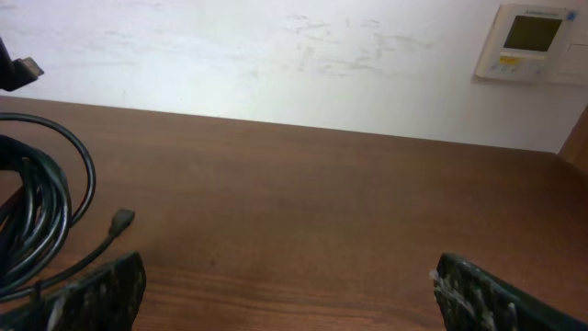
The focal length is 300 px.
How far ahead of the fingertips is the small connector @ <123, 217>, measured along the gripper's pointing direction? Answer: 21.7 cm
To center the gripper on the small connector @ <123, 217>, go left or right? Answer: left
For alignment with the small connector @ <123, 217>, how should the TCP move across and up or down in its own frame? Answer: 19.8 cm to the left and 13.0 cm down
